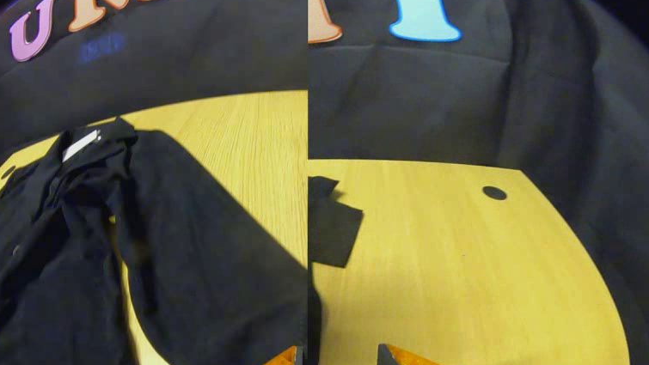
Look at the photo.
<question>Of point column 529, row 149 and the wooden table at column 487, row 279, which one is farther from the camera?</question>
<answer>point column 529, row 149</answer>
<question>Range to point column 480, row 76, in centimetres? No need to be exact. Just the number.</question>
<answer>57</answer>
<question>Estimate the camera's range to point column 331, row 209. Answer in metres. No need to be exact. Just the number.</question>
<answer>0.43</answer>
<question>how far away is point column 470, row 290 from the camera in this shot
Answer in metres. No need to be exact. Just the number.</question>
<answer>0.29</answer>
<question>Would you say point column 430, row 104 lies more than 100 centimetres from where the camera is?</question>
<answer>no</answer>
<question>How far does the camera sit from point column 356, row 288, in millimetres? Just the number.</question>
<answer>307</answer>
